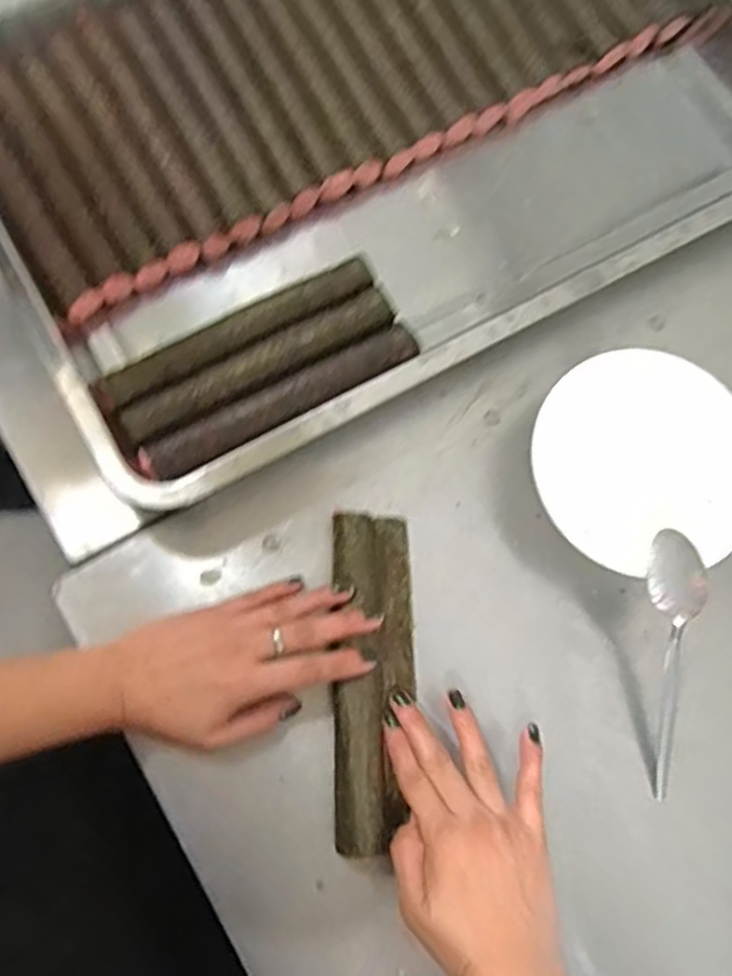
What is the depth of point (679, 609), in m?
0.45
